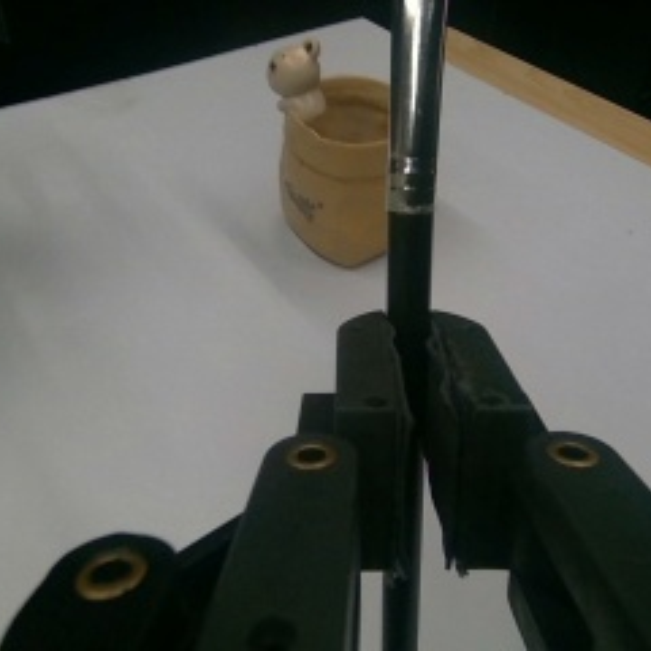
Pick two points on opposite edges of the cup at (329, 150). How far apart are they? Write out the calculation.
Real span ≈ 10.0 cm
Edge pixels: (329, 77), (329, 261)
Span in the image = 261 − 77 = 184 px
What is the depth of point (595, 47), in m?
1.436
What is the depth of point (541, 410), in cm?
27.1
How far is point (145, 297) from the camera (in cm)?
31.3
